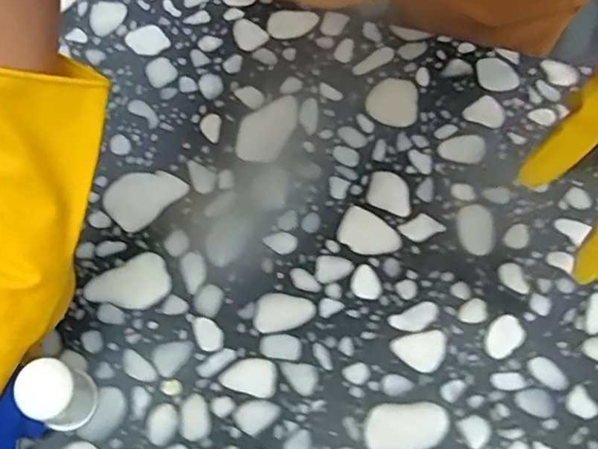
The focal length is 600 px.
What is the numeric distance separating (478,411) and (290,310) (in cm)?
15.2

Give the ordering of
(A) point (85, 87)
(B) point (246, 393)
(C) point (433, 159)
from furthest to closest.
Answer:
(C) point (433, 159) → (B) point (246, 393) → (A) point (85, 87)

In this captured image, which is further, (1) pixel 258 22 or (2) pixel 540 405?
(1) pixel 258 22

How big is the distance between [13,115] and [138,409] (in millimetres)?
227

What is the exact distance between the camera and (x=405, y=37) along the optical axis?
23.13 inches

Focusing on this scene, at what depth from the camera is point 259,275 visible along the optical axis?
47.6 centimetres

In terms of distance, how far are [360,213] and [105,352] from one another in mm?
234

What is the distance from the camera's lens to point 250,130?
1.710ft

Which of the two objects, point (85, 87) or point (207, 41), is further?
point (207, 41)

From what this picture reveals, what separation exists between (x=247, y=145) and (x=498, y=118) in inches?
8.54

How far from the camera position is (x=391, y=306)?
47.7cm

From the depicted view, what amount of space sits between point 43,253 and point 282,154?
0.239 meters

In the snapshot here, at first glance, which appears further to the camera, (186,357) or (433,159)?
(433,159)

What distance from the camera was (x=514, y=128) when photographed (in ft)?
1.825

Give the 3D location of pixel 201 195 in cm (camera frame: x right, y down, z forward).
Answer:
(-8.3, -2.4, 49.2)

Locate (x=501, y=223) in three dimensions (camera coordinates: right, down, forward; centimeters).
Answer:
(15.7, 0.1, 52.1)

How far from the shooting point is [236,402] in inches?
17.01

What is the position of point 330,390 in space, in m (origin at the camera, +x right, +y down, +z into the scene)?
(0.021, 0.123, 0.446)

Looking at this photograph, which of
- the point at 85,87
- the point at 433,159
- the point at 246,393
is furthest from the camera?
the point at 433,159

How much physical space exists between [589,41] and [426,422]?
64.9 cm

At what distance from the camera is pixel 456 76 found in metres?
0.570

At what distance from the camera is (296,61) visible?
0.553m

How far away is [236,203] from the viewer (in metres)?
0.496
